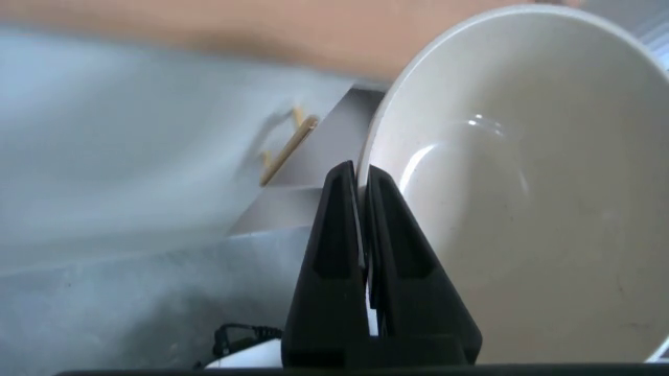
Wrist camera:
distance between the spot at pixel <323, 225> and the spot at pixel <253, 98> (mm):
222
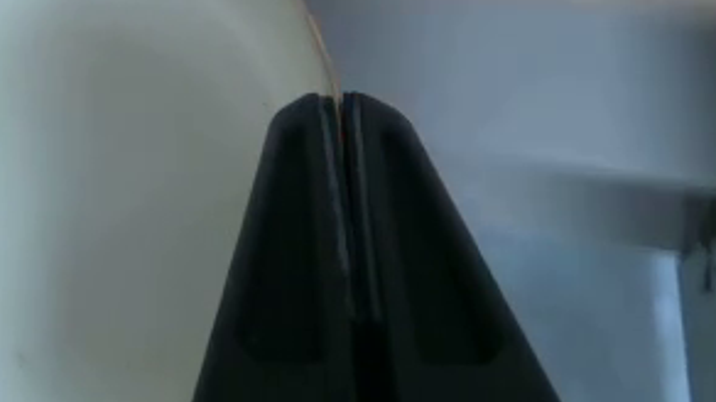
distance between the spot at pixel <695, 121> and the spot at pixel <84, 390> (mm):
481
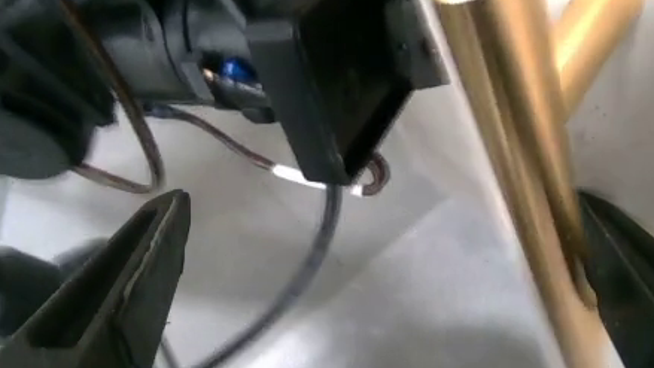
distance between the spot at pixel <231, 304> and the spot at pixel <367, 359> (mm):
242
